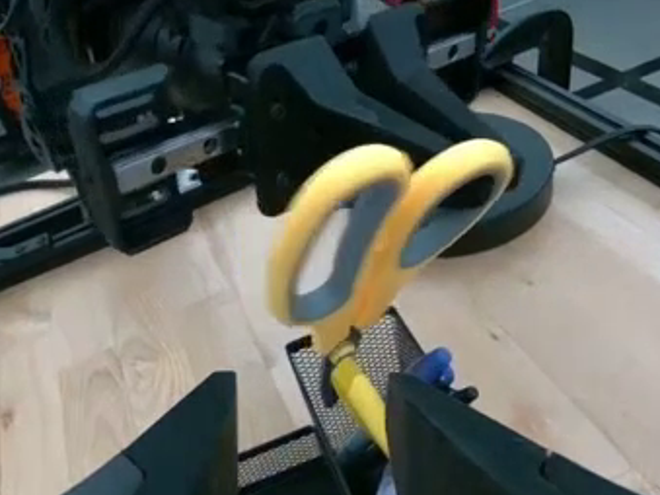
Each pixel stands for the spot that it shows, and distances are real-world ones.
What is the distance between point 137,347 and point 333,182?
33.5 centimetres

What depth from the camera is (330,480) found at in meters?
0.335

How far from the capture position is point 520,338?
0.393 metres

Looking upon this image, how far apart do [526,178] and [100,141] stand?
34.8 cm

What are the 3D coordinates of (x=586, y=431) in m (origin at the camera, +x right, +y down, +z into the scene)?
(0.132, 0.096, 0.340)

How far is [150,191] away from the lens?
21.2 cm

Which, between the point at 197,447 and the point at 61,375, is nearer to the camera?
the point at 197,447

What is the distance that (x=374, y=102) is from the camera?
20.9cm

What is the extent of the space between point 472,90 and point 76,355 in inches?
12.85

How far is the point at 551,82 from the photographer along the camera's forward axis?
614mm

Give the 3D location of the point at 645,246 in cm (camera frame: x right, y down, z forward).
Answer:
(20.0, 0.0, 43.2)

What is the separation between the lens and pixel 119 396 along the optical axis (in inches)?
16.08

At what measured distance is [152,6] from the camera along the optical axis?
248mm

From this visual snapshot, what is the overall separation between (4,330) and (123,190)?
35.8cm

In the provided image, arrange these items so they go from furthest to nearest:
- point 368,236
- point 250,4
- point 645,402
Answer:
point 645,402 → point 250,4 → point 368,236

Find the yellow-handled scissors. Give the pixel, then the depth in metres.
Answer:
[374, 228], 0.175 metres

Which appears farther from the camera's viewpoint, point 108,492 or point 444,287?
point 444,287

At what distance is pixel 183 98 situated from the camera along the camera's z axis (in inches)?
8.62
